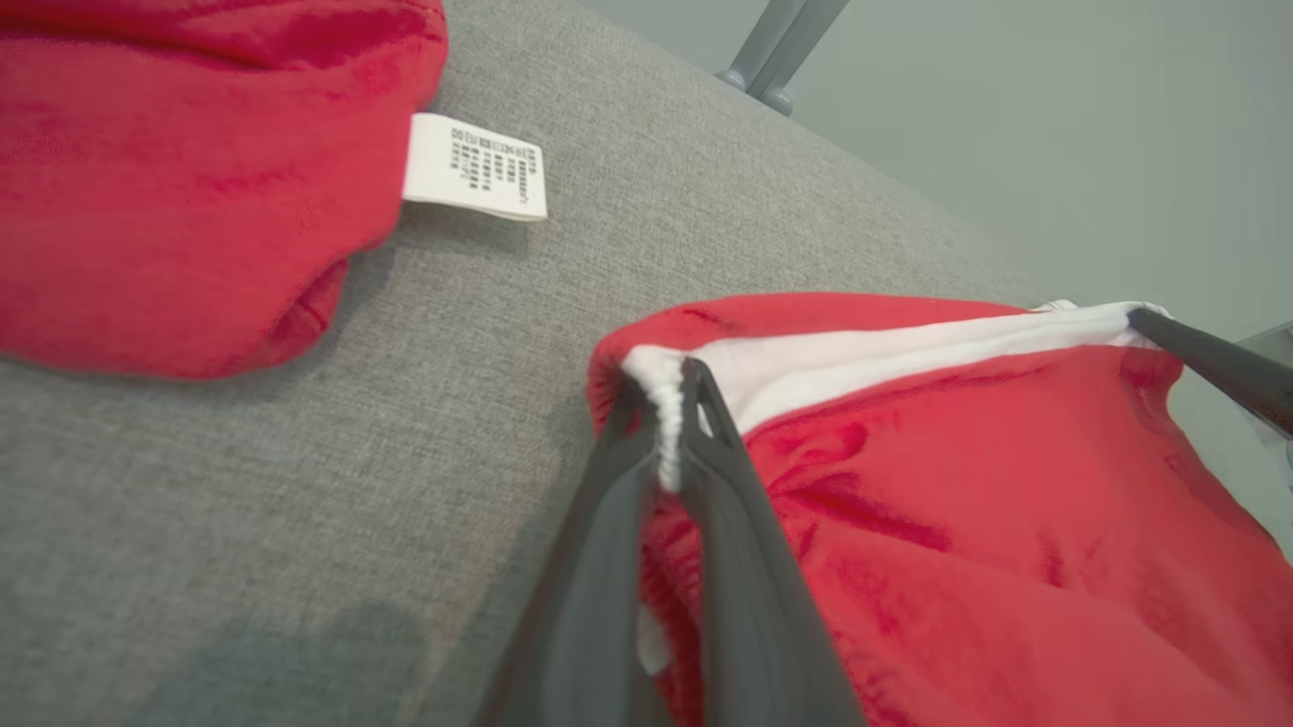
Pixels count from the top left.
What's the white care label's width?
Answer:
I'd say 31 mm.
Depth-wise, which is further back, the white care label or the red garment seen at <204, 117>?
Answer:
The white care label is the farther one.
